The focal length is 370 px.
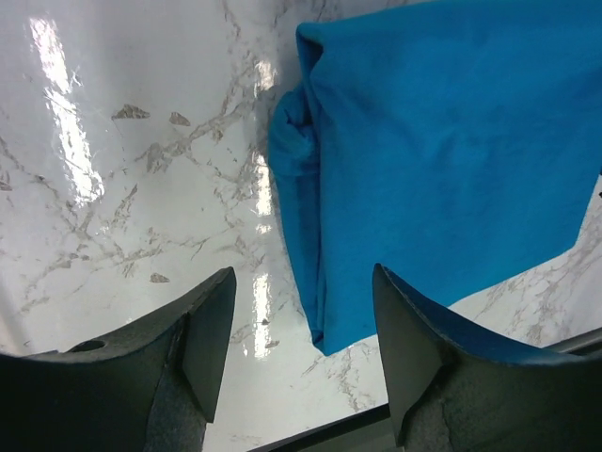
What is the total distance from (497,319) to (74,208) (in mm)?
393

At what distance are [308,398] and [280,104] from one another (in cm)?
26.2

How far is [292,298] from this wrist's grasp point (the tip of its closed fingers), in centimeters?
10.9

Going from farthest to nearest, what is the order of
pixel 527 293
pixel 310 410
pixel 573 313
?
pixel 573 313 → pixel 527 293 → pixel 310 410

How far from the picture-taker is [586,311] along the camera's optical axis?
471 mm

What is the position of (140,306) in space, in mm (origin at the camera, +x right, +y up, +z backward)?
(-95, -45, -210)

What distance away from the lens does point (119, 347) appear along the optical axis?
2.78 inches

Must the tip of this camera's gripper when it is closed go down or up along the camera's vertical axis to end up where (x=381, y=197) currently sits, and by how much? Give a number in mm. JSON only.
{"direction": "up", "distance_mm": 35}

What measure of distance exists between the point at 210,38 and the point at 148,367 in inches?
5.41

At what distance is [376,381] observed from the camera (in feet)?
1.181

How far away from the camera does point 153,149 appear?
169 millimetres

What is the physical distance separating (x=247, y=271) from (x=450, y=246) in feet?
0.432

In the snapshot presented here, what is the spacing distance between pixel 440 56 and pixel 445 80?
0.013m

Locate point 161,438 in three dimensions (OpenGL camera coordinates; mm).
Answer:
(-30, -44, -75)

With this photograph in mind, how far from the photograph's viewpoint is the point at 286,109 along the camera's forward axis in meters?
0.169

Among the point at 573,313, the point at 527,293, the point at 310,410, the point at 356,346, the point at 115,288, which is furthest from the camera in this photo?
the point at 573,313

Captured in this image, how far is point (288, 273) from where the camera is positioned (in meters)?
0.240

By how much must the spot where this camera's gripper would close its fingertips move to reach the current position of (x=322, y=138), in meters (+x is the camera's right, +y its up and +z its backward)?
(0.009, 0.059, -0.019)

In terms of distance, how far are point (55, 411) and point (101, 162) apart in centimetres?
14.0

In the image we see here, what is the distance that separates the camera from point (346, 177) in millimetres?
182

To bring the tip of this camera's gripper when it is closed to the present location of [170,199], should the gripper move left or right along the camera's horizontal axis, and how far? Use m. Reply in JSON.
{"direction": "left", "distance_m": 0.066}

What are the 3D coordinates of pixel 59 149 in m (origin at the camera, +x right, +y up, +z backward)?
(-0.104, 0.033, -0.154)

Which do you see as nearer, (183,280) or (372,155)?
(372,155)

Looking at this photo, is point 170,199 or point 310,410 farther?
point 310,410

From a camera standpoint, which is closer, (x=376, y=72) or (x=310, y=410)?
(x=376, y=72)

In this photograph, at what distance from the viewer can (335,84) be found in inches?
6.07

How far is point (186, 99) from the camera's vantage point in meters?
0.163
